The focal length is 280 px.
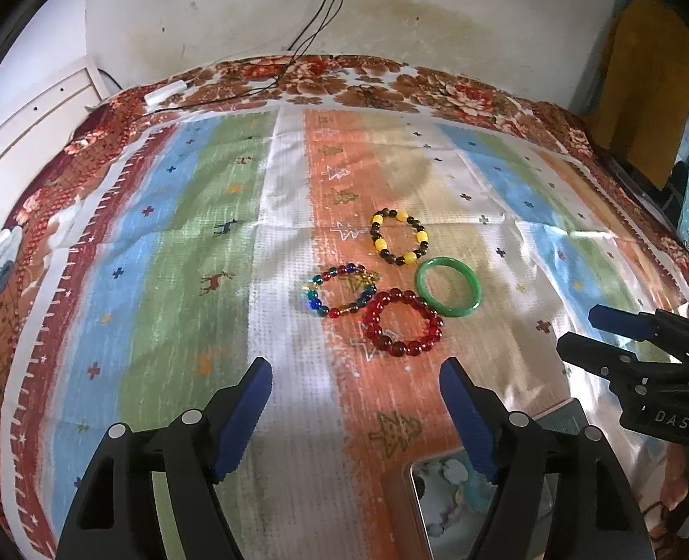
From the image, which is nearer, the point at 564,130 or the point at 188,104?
the point at 188,104

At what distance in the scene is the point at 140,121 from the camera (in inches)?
20.35

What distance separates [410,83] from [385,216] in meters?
0.686

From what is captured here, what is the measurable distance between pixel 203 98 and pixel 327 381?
31.24 inches

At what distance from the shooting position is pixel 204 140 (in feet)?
1.461

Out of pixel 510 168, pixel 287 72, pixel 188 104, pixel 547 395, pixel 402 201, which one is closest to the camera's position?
pixel 547 395

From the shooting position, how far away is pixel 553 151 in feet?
2.335

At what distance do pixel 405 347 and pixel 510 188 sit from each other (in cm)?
40.0

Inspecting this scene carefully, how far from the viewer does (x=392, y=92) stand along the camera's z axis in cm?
69.0

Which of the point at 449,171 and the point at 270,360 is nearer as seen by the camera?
the point at 270,360

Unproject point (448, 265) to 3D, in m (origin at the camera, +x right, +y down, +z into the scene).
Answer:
(0.115, -0.017, 0.299)

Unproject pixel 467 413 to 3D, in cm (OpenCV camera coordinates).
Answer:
(4.2, 4.6, 8.3)

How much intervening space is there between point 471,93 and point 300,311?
0.946 meters

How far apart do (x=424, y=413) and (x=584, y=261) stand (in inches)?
15.35

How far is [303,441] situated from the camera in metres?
0.174

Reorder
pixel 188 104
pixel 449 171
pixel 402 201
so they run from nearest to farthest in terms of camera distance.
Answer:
pixel 402 201 → pixel 449 171 → pixel 188 104

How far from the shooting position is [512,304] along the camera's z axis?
0.273 meters

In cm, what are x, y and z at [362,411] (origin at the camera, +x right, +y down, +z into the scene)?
(1.3, 9.8, 19.5)

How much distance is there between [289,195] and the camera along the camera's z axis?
35.0cm

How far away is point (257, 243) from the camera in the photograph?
29.0 cm

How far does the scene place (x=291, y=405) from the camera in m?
0.189

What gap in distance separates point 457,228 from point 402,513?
0.317 m

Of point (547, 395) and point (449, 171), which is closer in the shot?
point (547, 395)
